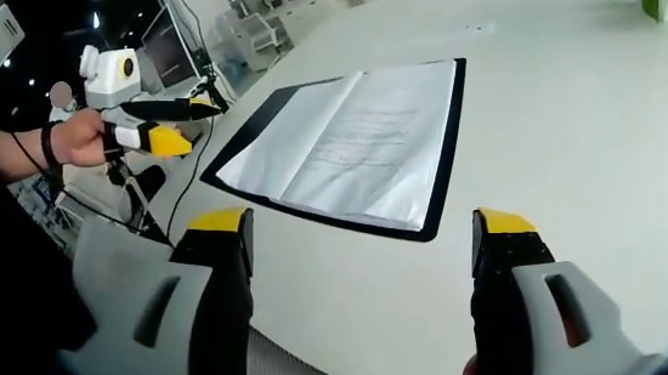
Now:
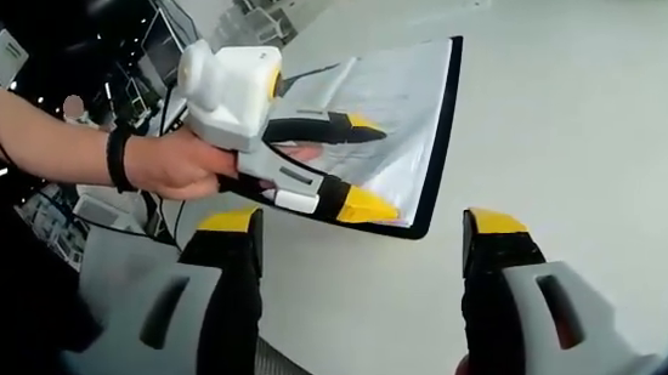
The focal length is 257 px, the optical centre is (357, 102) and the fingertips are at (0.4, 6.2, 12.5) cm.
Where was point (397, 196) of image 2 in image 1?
[407, 202]
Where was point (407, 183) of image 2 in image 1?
[416, 190]
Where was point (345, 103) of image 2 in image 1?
[353, 115]
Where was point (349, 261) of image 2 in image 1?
[357, 262]
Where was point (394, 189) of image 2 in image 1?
[403, 195]
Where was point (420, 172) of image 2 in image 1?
[428, 180]
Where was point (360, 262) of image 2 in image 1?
[364, 263]
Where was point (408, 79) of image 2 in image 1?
[416, 95]
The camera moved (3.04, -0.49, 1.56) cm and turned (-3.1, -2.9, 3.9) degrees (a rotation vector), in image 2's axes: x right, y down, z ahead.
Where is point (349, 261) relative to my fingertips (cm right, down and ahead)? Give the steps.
Same point in image 1: (357, 262)
Lens distortion: too large to triangulate
Estimated depth ~ 19.6 cm
Right of the camera ~ -0.7 cm
Down from the camera ~ 14.1 cm
Offset = (right, down, depth) - fingertips = (-0.7, 14.1, 19.6) - (0.4, 6.2, 12.5) = (-1.1, 7.9, 7.1) cm
Between the fingers? no
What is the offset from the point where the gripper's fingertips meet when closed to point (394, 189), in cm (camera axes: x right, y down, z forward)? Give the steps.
Same point in image 1: (403, 195)
Lens distortion: too large to triangulate
Estimated depth ~ 22.1 cm
Right of the camera ~ 3.3 cm
Down from the camera ~ 7.9 cm
Offset = (right, down, depth) - fingertips = (3.3, 7.9, 22.1) - (0.4, 6.2, 12.5) = (2.9, 1.7, 9.6) cm
Between the fingers? no
